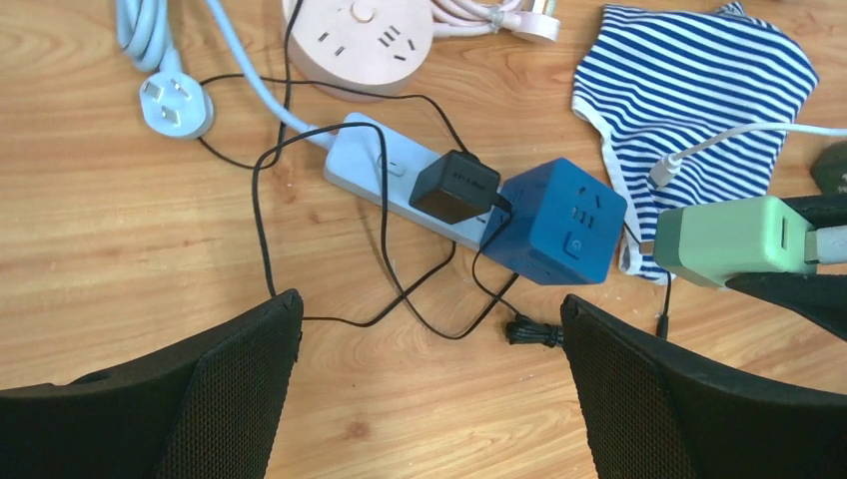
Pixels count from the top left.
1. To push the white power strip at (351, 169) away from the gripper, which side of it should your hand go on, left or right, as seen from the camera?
right
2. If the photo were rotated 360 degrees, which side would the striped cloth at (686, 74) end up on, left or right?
right
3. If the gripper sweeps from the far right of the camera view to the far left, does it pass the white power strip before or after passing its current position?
after
